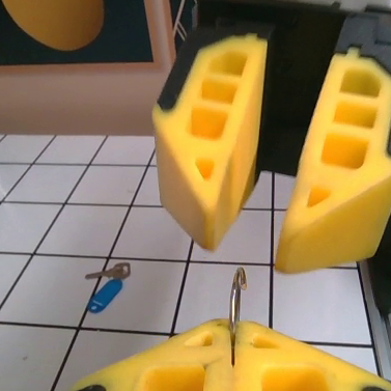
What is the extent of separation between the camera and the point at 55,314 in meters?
0.456

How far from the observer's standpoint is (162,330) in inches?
16.78

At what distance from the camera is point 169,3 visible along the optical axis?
66.5 cm

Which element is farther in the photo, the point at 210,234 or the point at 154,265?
the point at 154,265

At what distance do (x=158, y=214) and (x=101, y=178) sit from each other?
0.134m

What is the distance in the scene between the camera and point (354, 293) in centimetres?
43.4

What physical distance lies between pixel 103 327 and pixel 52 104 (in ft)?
1.714

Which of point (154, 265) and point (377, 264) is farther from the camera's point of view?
point (154, 265)

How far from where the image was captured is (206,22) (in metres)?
0.147

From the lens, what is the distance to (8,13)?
720mm

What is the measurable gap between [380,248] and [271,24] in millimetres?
386

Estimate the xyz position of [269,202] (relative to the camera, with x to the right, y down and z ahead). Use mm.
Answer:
(105, 10, 568)

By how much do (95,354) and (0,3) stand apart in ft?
2.007

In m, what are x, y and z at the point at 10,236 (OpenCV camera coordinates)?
(-0.248, 0.054, 0.566)

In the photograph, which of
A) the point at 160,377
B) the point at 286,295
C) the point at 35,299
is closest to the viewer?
the point at 160,377

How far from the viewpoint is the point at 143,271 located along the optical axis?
49.3 cm

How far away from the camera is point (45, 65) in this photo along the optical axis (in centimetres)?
76.9
